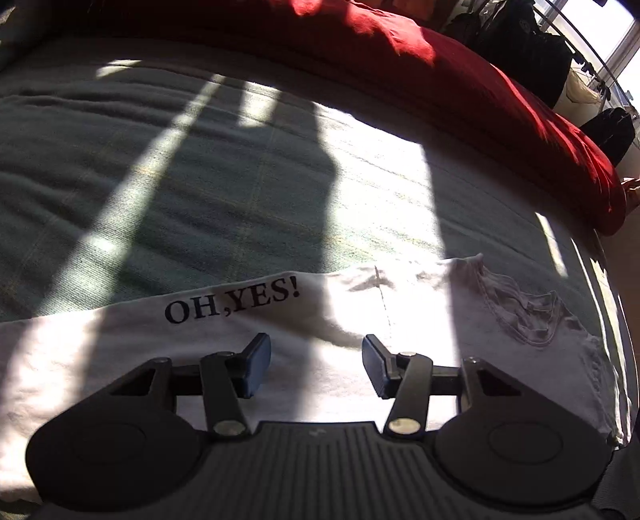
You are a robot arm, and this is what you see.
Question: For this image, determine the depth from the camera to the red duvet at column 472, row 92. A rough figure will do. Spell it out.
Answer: four hundred thirty-three millimetres

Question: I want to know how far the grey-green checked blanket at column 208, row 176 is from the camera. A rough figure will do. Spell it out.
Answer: two hundred thirty-nine millimetres

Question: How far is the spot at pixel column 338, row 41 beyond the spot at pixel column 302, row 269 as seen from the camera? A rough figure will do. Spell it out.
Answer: one hundred sixty-six millimetres

